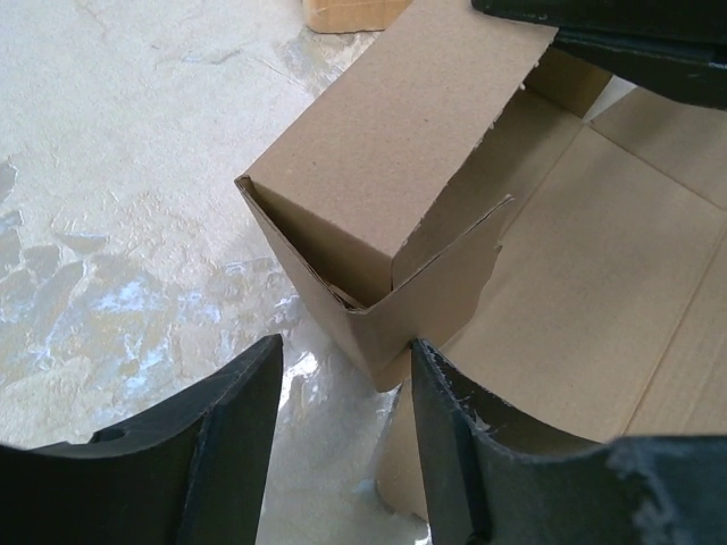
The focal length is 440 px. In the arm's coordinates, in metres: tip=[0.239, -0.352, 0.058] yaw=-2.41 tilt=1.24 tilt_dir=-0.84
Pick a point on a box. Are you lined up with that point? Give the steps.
Box: pixel (375, 204)
Going straight down, the gripper lands at: (348, 373)
Gap right in the image ≈ 0.008 m
Gap up in the image ≈ 0.025 m
Image right, in the arm's axes = (cos(yaw), sin(yaw)) = (cos(-2.41), sin(-2.41)) = (-0.744, -0.668)
Image up, in the arm's axes = (-sin(yaw), cos(yaw)) = (0.668, -0.744)
Move = gap right · image right + gap up · image up = 0.008 · (-0.744, -0.668) + 0.025 · (0.668, -0.744) = (0.011, -0.024) m
New position = tip + move = (0.239, -0.352) + (0.011, -0.024) = (0.250, -0.376) m
Distance to move = √(0.011² + (-0.024)²) = 0.026 m
Lined up (within 0.02 m)? 0.026 ≥ 0.02, so no
